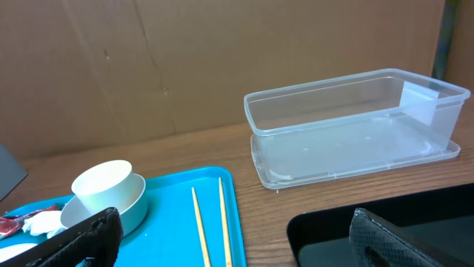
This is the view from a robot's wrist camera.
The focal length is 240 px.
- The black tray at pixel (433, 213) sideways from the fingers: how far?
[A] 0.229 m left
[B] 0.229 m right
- B
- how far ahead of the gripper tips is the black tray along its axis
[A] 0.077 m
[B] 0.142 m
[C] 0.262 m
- B
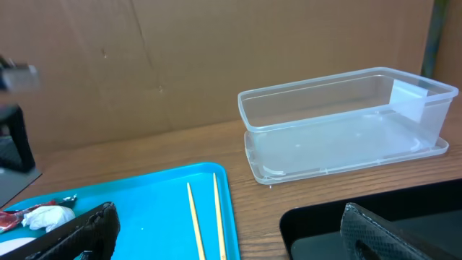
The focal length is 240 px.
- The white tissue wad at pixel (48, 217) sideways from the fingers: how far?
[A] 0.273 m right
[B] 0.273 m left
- B
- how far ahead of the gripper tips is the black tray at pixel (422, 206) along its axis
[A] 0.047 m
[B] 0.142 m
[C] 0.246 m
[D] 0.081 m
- B
